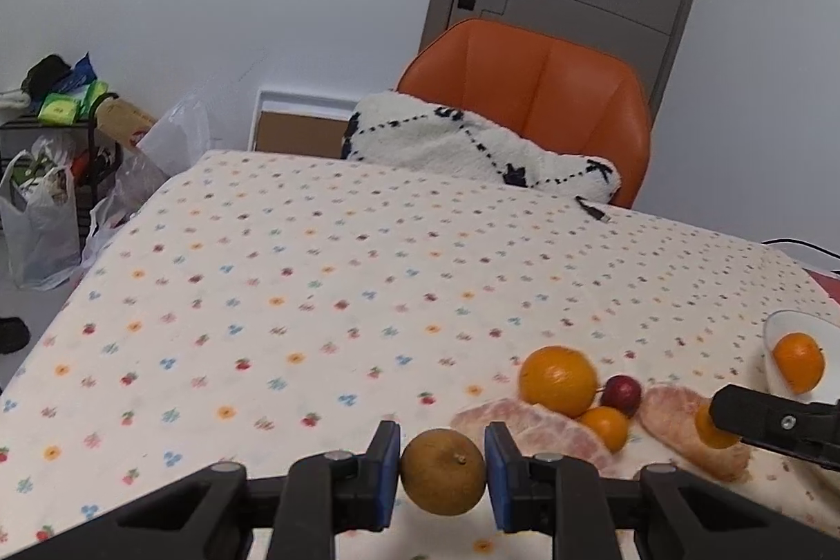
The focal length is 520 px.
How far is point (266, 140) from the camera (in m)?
1.494
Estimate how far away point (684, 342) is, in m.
0.337
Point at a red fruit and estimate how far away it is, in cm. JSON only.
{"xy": [621, 395], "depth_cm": 24.8}
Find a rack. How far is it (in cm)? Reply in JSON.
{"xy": [95, 180], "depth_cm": 135.8}
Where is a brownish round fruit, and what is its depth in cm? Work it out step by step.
Pixel: (441, 460)
Opposite edges: (442, 428), (442, 515)
Size in pixels = 515 - 428 = 87 px
Physical size ≈ 2.4 cm
Distance = focal length · physical size / size in pixels = 520 · 2.4 / 87 = 14.3 cm
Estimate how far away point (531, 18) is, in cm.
146.5
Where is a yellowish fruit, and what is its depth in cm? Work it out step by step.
Pixel: (555, 376)
Opposite edges: (522, 366), (595, 391)
Size in pixels = √((595 - 522)² + (391 - 366)²) = 77 px
Physical size ≈ 3.7 cm
Distance = focal length · physical size / size in pixels = 520 · 3.7 / 77 = 25.0 cm
